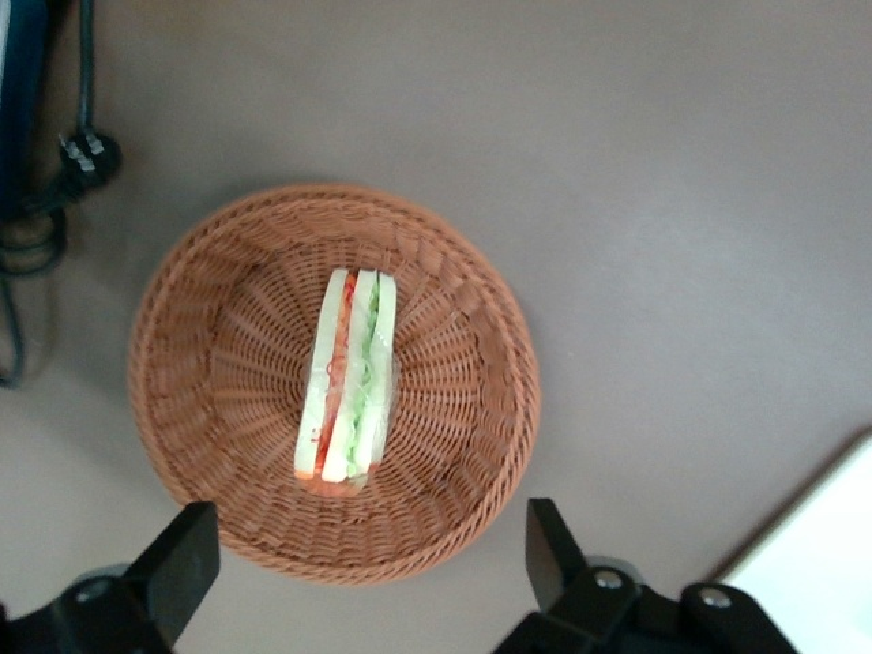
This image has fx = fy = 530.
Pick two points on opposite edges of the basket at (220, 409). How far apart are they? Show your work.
Real span ~ 28.8 cm
Edges: (181, 243), (488, 522)
Span in pixels = sqrt((488 - 181)**2 + (522 - 243)**2) = 415 px
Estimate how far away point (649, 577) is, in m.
0.440
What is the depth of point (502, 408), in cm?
37.9
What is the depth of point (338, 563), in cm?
40.2
